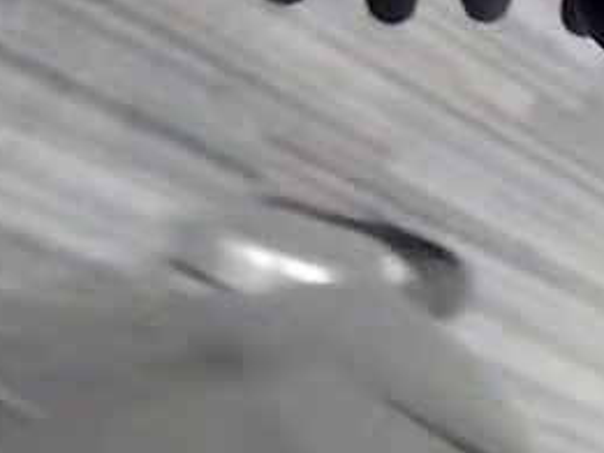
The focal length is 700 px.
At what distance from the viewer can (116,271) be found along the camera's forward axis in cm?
54.8

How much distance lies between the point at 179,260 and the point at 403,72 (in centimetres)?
23.7

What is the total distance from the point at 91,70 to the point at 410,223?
0.273 meters

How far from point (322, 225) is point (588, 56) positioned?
0.310 m

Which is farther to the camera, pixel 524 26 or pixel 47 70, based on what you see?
pixel 524 26

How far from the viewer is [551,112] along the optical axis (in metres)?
0.621

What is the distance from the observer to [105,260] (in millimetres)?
547

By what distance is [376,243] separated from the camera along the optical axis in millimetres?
589

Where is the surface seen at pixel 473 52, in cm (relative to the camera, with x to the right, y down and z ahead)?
(15.3, -15.7, 60.2)

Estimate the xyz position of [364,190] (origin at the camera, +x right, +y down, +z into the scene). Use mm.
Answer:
(53, -30, 585)

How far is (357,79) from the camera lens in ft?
1.907

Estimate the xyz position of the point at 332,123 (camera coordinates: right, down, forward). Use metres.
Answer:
(0.026, -0.085, 0.577)

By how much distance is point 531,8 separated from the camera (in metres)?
0.614

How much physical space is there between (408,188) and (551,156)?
149mm

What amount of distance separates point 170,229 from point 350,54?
0.200 metres

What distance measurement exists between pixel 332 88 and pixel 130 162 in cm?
16.4

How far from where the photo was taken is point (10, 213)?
0.534 meters

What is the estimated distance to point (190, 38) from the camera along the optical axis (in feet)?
1.812

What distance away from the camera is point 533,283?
62.2 cm
